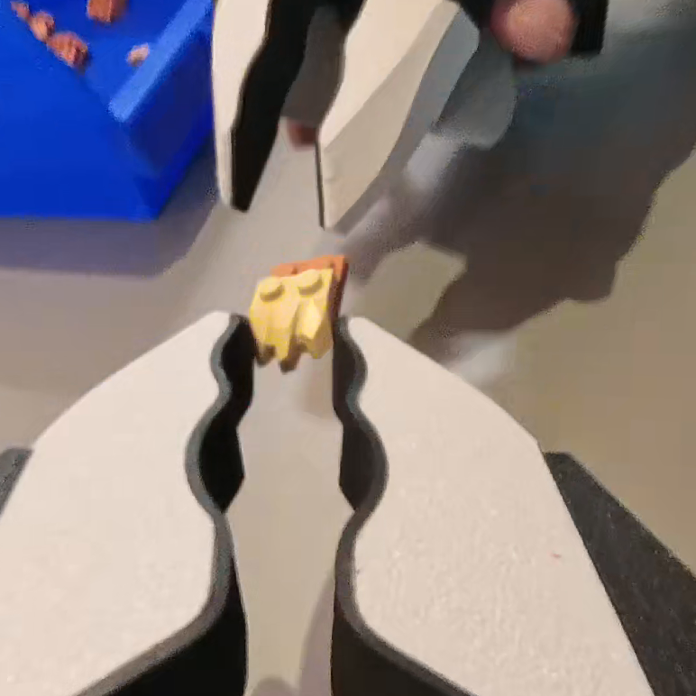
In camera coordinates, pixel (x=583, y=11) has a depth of 0.184 m.
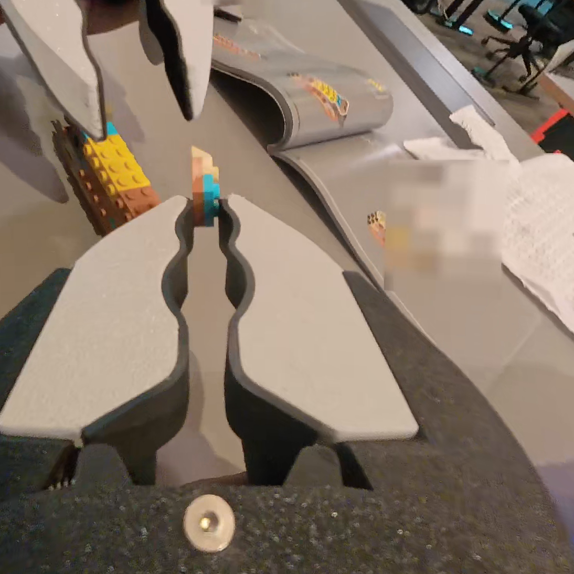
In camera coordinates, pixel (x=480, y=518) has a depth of 0.064 m.
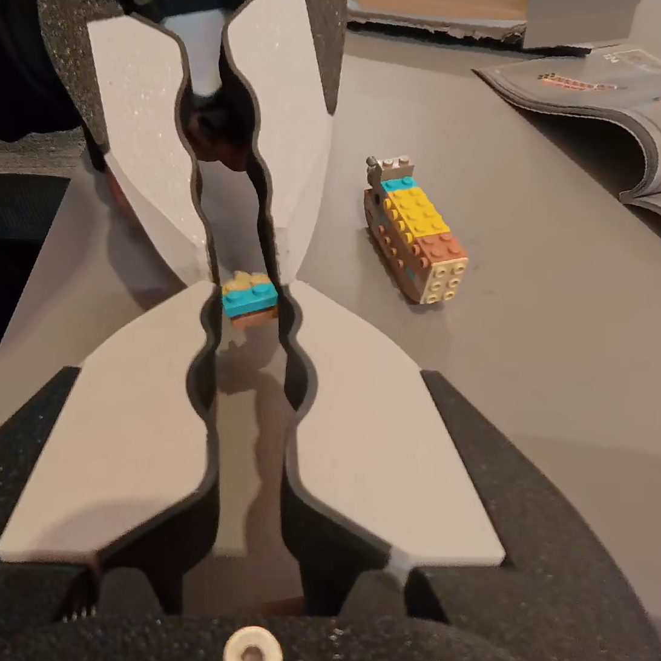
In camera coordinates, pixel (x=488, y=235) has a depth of 0.270 m.
